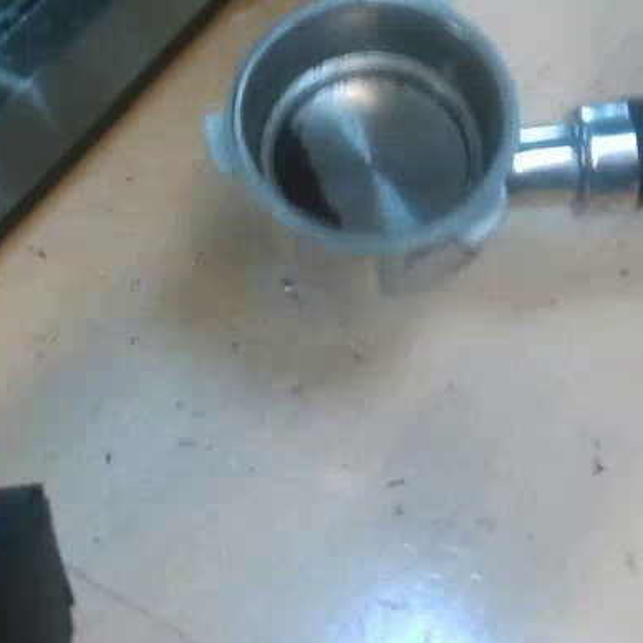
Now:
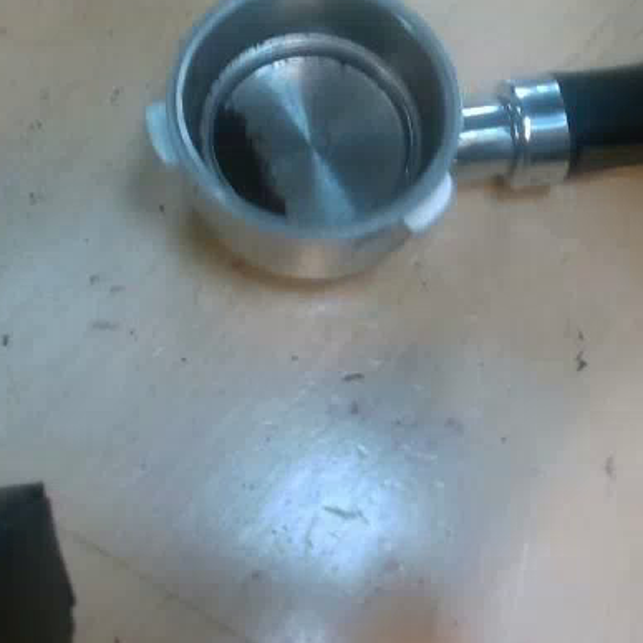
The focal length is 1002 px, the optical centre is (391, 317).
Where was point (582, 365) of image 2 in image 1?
[600, 469]
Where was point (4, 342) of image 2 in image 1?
[107, 459]
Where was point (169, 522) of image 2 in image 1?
[241, 611]
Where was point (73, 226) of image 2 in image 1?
[164, 362]
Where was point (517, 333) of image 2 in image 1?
[542, 443]
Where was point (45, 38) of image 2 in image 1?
[144, 213]
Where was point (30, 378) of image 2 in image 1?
[127, 488]
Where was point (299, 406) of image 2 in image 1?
[351, 509]
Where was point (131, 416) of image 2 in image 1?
[209, 519]
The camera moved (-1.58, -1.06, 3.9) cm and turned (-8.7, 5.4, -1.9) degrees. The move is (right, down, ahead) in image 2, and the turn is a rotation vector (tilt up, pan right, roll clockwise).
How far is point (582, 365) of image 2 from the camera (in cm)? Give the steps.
Same point in image 1: (600, 469)
Lens distortion: small
Without the rotation = (600, 469) rotated by (8.7, -5.4, 1.9) degrees = (499, 320)
Parallax in x = 499 − 582 = -83 px
Pixels from centre = 499 − 391 = 108 px
Depth = (focal length × move right − pixels from centre × move ahead) ÷ parallax = (1002 × (-1.58) − 108 × 3.9) ÷ (-83) = (-1583.16 − 421.2) ÷ (-83) = -2004.36 ÷ (-83) = 24.1 cm
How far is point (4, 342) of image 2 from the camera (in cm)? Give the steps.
Same point in image 1: (107, 459)
Lens distortion: small
Without the rotation = (107, 459) rotated by (8.7, -5.4, 1.9) degrees = (3, 297)
Parallax in y = 297 − 342 = -45 px
Pixels from centre = 297 − 317 = -20 px
Depth = (focal length × move down − pixels from centre × move ahead) ÷ parallax = (1002 × (-1.06) − (-20) × 3.9) ÷ (-45) = (-1062.12 − (-78)) ÷ (-45) = -984.12 ÷ (-45) = 21.9 cm
